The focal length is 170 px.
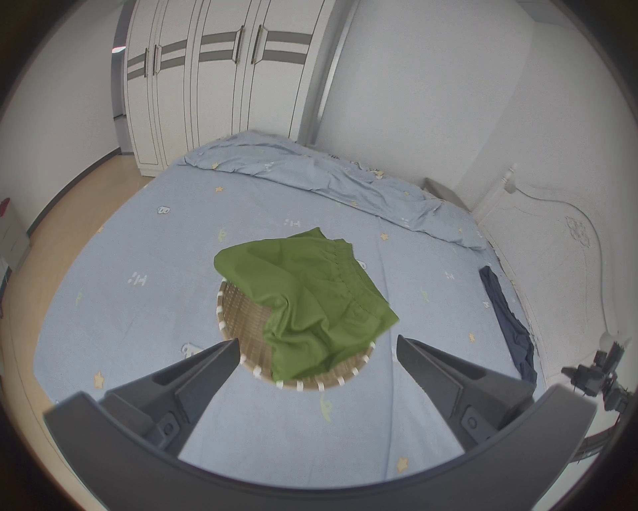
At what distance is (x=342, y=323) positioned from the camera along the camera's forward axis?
0.268 meters

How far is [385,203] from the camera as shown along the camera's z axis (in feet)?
2.229

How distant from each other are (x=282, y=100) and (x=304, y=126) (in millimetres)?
251

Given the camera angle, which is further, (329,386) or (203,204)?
(203,204)

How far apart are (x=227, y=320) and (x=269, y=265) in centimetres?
11.3

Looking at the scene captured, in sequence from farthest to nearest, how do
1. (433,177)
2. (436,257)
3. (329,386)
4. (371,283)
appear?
(433,177)
(436,257)
(371,283)
(329,386)

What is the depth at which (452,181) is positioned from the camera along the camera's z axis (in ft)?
4.735

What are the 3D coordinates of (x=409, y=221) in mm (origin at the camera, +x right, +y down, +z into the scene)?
(390, -148, 680)

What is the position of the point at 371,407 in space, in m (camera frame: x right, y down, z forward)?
(0.100, 0.285, 0.251)

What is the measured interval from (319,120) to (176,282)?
1544 mm

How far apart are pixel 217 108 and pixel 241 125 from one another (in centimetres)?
20.7

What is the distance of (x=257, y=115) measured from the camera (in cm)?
85.0

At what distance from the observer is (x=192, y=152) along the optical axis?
25.33 inches

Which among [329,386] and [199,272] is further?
[199,272]

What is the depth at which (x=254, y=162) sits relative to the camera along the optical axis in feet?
2.033

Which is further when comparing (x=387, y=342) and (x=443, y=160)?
(x=443, y=160)

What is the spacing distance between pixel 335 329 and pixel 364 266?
0.261 m

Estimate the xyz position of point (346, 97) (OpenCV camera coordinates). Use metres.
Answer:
(0.223, -1.276, 1.075)

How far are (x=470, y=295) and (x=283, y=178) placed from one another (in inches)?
34.00

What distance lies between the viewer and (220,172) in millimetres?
607

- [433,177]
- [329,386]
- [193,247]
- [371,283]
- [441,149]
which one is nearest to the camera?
[329,386]

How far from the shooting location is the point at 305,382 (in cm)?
20.0

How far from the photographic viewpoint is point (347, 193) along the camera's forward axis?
0.669m
